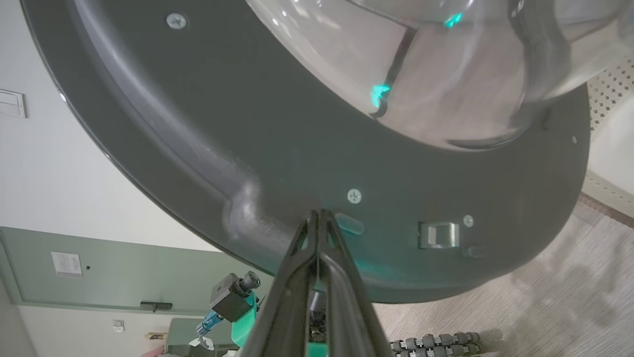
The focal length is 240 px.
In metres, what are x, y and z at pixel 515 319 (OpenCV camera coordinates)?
(0.425, 0.257, 0.504)

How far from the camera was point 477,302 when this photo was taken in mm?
579

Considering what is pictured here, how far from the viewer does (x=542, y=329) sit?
17.93 inches

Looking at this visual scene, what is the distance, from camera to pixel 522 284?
510 millimetres

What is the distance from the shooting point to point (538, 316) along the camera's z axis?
46.9 centimetres

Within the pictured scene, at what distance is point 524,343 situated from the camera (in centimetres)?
47.7

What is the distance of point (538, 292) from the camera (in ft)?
1.57

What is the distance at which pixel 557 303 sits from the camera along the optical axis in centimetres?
44.3

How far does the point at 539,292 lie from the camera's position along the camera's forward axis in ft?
1.57

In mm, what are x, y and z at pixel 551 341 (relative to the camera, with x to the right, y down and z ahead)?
(446, 271, 437)

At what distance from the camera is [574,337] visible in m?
0.41

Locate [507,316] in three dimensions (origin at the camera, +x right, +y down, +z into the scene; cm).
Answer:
(41.9, 25.7, 52.0)
